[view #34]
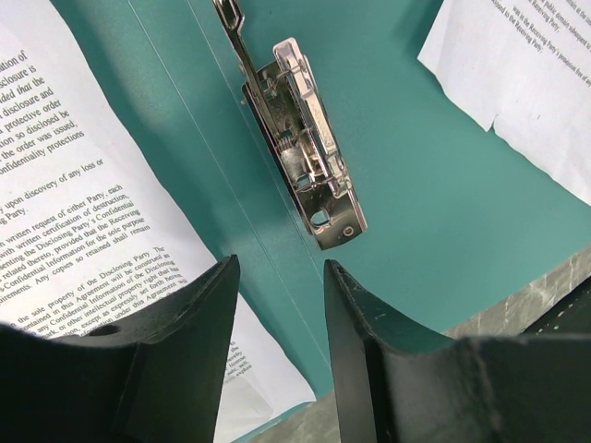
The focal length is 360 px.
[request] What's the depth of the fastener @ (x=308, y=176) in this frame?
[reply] About 17.3 centimeters.
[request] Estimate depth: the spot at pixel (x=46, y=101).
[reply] About 14.0 centimeters.
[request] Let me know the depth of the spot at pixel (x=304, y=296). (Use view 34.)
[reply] About 21.0 centimeters.
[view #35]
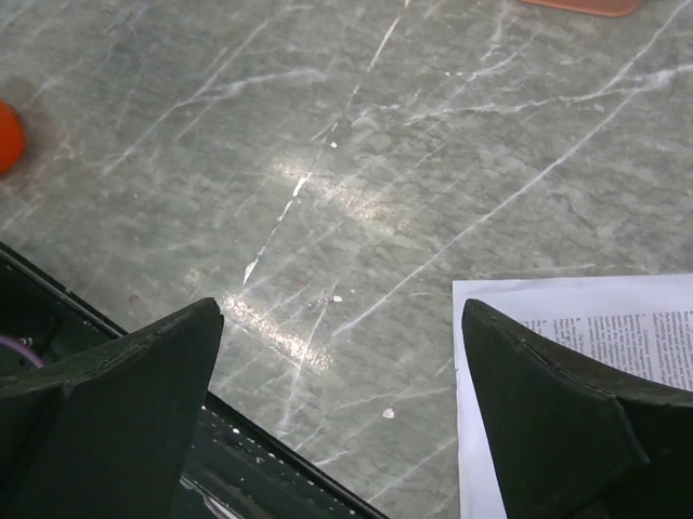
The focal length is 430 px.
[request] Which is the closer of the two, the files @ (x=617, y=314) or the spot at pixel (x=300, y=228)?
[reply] The files @ (x=617, y=314).
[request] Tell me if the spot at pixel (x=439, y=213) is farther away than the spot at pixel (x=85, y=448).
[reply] Yes.
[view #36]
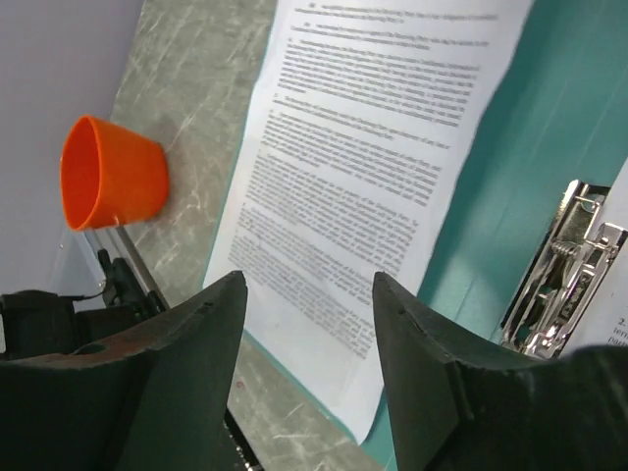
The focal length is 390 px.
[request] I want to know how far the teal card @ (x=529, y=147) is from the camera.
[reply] About 19.5 centimeters.
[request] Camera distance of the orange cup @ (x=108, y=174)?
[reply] About 36.3 centimeters.
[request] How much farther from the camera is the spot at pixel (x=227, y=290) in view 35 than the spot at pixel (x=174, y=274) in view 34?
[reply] 21.4 centimeters.
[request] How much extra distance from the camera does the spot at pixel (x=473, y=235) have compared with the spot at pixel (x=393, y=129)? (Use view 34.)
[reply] About 4.3 centimeters.
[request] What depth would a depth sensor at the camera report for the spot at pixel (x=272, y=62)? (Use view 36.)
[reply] About 31.8 centimeters.
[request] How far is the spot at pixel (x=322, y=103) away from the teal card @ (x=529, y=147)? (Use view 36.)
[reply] About 14.6 centimeters.
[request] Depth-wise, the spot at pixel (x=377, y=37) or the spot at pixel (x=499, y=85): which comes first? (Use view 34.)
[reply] The spot at pixel (x=377, y=37).
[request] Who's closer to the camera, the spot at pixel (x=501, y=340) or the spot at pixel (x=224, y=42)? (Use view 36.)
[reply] The spot at pixel (x=501, y=340).
